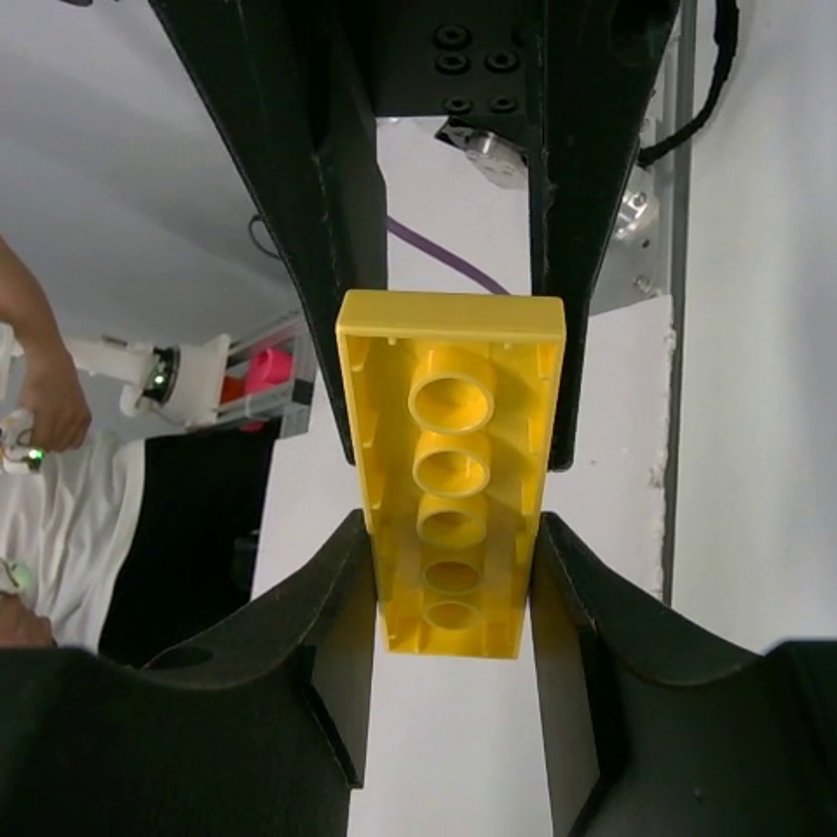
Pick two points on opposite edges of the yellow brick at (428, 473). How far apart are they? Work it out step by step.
Actual span: about 3.1 cm
Endpoints: (360, 471), (543, 478)
Span in the image = sqrt((543 - 360)^2 + (478 - 471)^2) = 183 px
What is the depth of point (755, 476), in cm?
38.2
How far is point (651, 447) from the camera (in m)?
0.44
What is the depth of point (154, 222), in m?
1.30
